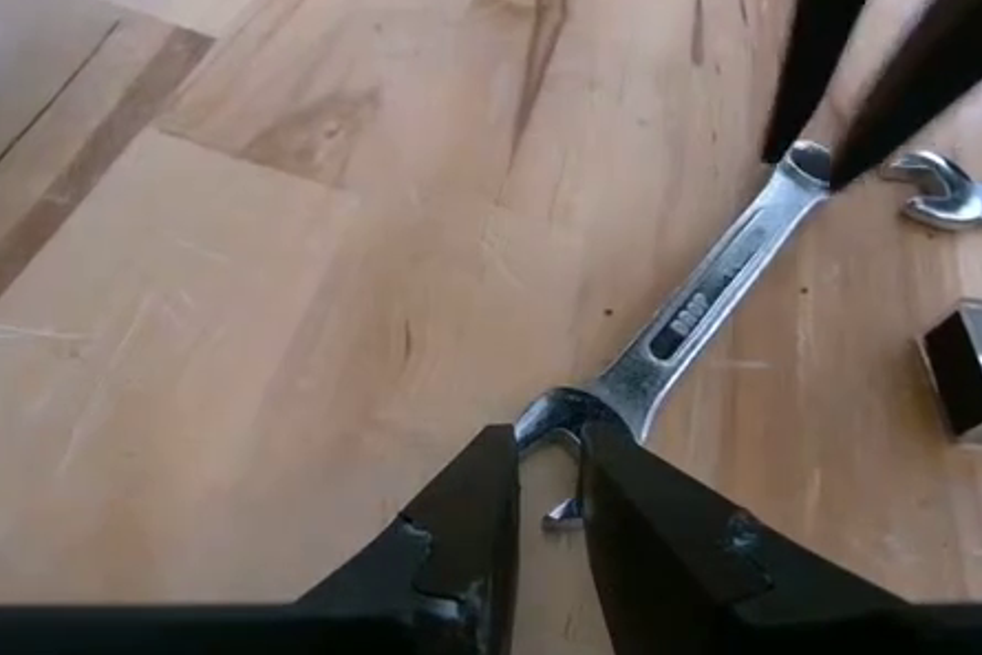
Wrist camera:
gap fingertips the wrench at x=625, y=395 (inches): 1.2
